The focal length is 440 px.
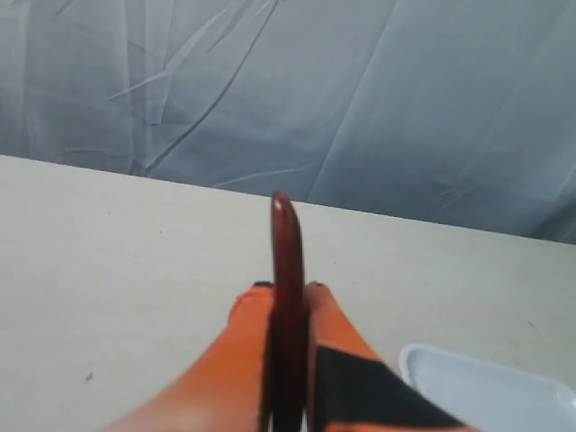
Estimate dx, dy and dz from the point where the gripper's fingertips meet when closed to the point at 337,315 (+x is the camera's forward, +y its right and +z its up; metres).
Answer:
(-0.022, 0.010, 0.006)

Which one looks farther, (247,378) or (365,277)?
(365,277)

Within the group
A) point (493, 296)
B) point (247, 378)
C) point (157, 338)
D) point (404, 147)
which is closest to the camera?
point (247, 378)

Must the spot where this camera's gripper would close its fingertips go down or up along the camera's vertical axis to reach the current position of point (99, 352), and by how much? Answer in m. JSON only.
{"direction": "down", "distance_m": 0.069}

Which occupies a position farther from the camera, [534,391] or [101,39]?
[101,39]

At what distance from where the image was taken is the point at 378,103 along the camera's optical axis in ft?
2.04

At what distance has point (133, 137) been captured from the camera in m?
0.57

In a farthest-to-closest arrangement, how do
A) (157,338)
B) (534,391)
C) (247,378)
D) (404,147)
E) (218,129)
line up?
1. (404,147)
2. (218,129)
3. (534,391)
4. (157,338)
5. (247,378)

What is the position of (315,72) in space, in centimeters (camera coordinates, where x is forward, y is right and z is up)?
(57.7, 3.7, 16.1)

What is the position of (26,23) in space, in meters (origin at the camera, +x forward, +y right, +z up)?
(0.471, -0.274, 0.181)

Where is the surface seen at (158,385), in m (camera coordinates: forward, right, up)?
(0.285, -0.081, -0.121)

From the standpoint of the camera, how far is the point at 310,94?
23.33 inches

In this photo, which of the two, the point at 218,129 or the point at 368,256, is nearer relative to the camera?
the point at 368,256

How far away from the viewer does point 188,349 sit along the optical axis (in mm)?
313

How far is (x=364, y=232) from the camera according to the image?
1.754ft

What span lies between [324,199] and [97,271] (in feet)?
1.35

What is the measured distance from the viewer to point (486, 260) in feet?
1.94

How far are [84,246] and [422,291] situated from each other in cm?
33.6

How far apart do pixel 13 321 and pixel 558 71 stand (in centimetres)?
73.3

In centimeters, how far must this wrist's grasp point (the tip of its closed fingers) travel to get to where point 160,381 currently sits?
20.6

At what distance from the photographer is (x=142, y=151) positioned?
0.58 m

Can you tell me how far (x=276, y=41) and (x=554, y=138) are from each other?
0.49m

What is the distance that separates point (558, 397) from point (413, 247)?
0.21 meters

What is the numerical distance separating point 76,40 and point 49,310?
0.32 meters

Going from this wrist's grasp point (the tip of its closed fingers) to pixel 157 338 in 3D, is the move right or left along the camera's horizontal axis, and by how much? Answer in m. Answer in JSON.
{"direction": "left", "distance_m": 0.092}

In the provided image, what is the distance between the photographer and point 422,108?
0.64 m

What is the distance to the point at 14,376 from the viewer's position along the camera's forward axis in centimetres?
25.7
